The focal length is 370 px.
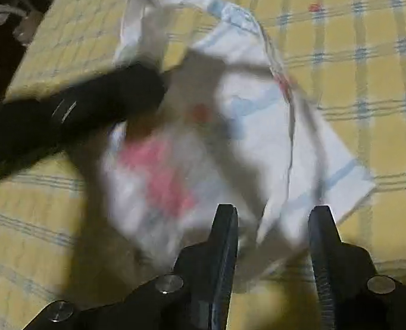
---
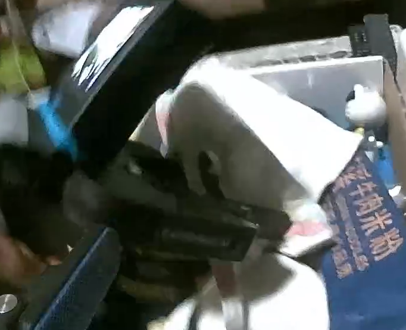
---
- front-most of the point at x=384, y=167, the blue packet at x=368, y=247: blue packet at x=368, y=247
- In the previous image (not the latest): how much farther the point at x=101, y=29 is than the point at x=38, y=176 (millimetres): 63
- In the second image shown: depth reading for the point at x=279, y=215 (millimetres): 220
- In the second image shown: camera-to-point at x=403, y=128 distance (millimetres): 258
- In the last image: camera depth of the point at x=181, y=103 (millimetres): 254
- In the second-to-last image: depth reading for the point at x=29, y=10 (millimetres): 1140
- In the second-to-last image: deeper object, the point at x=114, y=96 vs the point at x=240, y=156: point at x=240, y=156
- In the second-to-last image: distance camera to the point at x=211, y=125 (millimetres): 235
